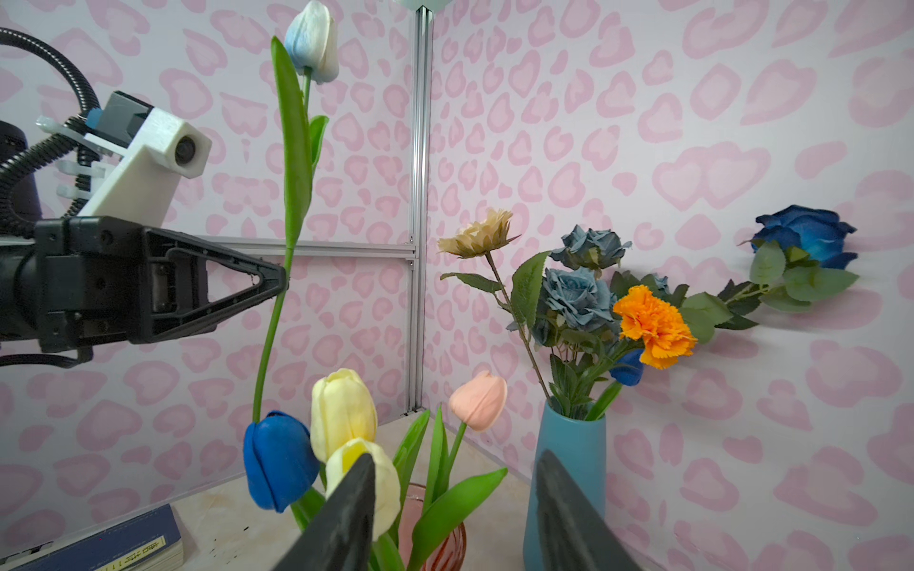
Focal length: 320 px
To get the blue tulip at (281, 462) over to the pink tulip at (477, 401), would it have to go right or left in the image?
Answer:
right
quick depth q: does the blue tulip at (281, 462) need to go farther from the cam or closer to the cam to get to the pink tulip at (477, 401)?
Answer:
farther
Given a maximum jaw aperture of 5 centimeters, is the pink tulip at (477, 401) too wide to be grasped between the jaws? Reply YES or NO.
Answer:
NO
